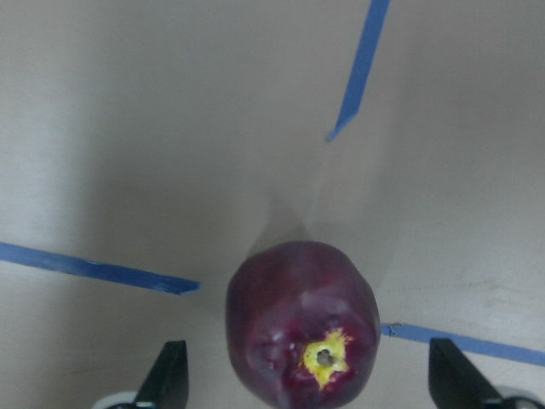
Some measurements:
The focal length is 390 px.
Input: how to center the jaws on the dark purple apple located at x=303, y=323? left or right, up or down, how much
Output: left by 0.0 inches, up by 0.4 inches
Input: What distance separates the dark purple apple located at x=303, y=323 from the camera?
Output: about 6.3 inches
